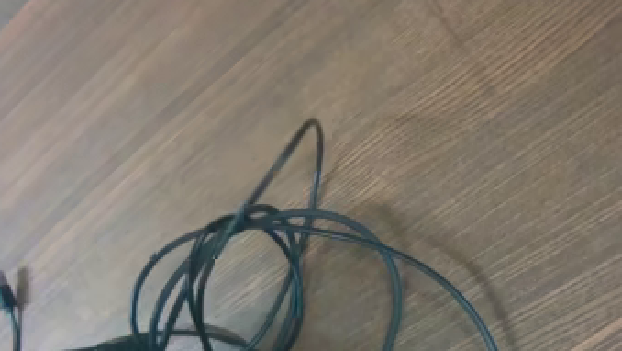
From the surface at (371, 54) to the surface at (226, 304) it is 16.9 cm.
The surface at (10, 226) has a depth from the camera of 48.9 cm.
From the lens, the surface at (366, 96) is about 34.7 cm away.
